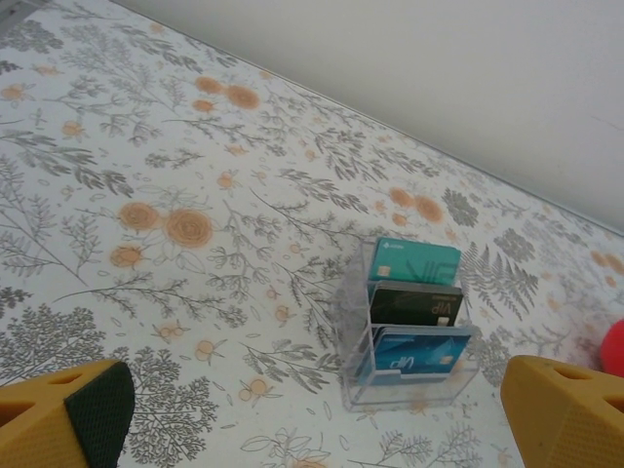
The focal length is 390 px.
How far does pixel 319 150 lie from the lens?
1.497 ft

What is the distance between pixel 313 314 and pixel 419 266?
0.100 metres

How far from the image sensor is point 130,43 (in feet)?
1.409

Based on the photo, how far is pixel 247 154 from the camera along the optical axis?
0.405m

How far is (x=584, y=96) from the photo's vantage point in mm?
530

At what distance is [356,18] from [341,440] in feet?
1.584

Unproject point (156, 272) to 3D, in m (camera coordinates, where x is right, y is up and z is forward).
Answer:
(-0.117, -0.030, 0.296)

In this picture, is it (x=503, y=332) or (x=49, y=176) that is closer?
(x=49, y=176)

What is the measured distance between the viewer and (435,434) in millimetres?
314

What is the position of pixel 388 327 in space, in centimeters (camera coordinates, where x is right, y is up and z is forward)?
(6.0, -7.0, 28.7)

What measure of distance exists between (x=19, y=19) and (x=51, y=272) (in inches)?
11.68

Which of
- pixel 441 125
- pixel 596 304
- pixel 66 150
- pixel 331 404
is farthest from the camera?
pixel 441 125

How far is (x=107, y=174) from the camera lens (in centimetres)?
32.7

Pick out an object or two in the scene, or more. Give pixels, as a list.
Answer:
- clear stand (386, 393)

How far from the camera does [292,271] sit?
1.138 ft

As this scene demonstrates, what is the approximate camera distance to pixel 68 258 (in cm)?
27.6

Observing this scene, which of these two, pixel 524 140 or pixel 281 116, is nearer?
pixel 281 116

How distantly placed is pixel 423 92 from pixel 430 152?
0.090 m
